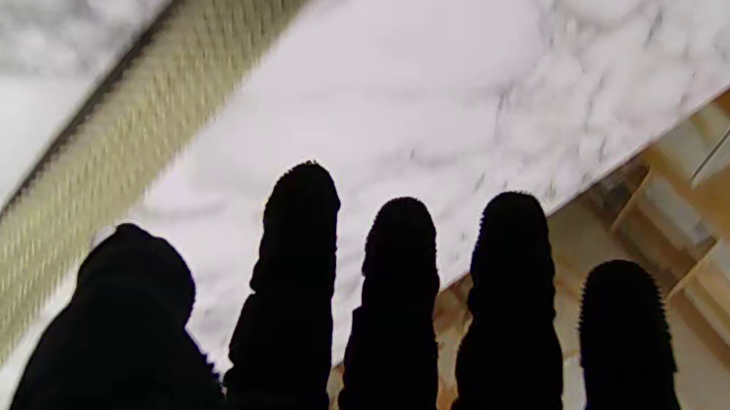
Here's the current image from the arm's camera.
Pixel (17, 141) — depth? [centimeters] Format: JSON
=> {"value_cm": 15.7}
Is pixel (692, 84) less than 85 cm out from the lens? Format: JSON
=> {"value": true}
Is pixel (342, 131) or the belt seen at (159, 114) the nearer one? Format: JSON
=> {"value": "belt seen at (159, 114)"}
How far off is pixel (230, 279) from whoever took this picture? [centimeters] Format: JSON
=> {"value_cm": 29.7}
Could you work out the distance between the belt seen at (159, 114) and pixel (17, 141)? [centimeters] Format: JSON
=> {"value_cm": 4.0}
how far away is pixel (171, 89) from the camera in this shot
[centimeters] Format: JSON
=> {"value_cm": 16.4}
